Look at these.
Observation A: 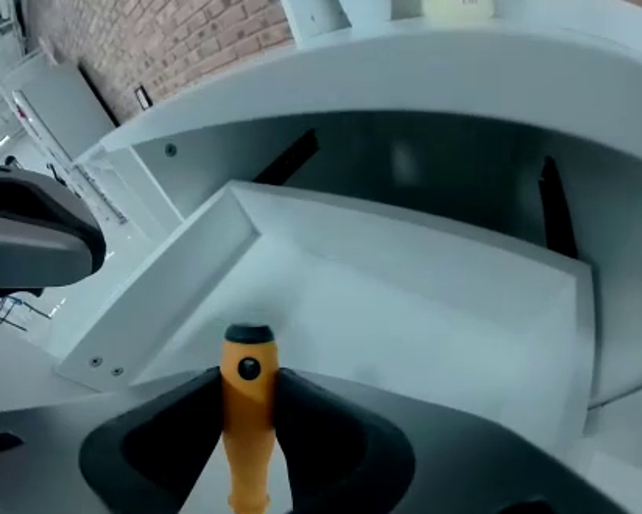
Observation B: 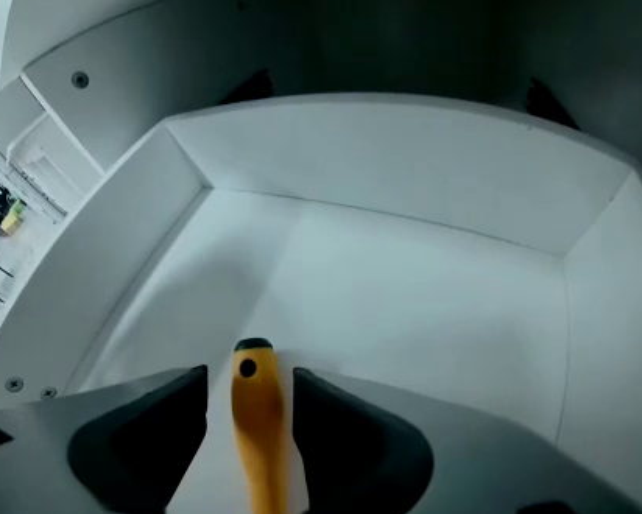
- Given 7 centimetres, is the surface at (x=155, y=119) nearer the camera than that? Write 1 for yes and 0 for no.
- 0
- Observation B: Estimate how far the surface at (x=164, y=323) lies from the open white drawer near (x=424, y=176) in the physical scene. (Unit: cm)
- 20.5 centimetres
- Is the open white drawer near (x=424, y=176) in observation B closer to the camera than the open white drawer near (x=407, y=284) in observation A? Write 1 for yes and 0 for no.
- 1
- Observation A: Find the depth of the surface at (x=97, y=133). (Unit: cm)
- 122.7 centimetres
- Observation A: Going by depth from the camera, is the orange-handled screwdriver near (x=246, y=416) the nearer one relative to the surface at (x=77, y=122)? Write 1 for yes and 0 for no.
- 1
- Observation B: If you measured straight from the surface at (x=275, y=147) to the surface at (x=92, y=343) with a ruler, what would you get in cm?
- 22.5 centimetres
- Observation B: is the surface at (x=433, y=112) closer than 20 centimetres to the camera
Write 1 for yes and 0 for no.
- 1
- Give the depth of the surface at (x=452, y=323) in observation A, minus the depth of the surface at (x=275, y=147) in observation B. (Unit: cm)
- 4.7 centimetres
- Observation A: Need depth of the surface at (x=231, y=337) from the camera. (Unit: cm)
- 9.4 centimetres
